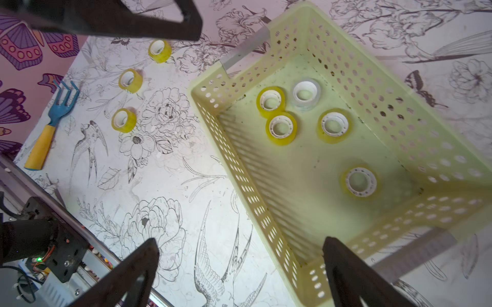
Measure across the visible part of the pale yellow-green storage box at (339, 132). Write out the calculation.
Physical span ≈ 29.4 cm
Opposite edges: (278, 16), (395, 239)
Span in pixels = √((395 - 278)² + (239 - 16)²) = 252 px
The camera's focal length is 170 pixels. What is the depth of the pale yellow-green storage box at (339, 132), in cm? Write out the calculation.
Distance from the camera = focal length · physical span / span in pixels = 170 · 29.4 / 252 = 19.8 cm
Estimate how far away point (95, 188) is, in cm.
35.7
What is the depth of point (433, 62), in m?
0.26
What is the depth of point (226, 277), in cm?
25.8
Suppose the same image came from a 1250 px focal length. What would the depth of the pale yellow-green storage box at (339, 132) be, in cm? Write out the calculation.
Distance from the camera = focal length · physical span / span in pixels = 1250 · 29.4 / 252 = 145.8 cm
